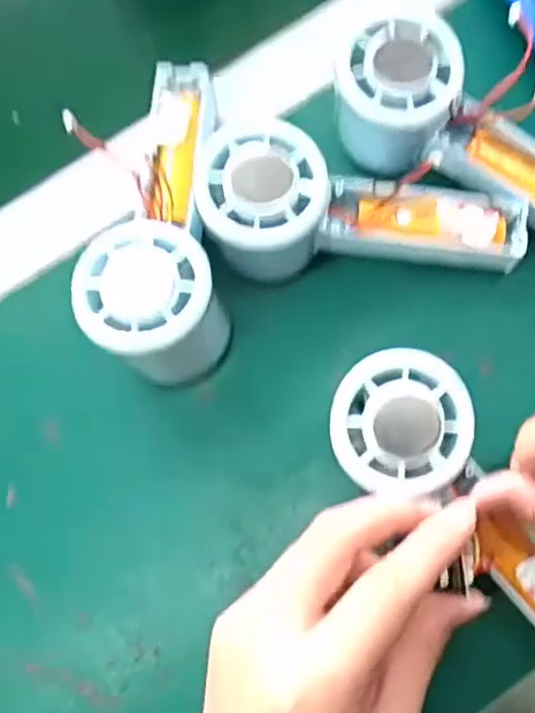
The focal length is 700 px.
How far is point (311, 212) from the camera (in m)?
0.294
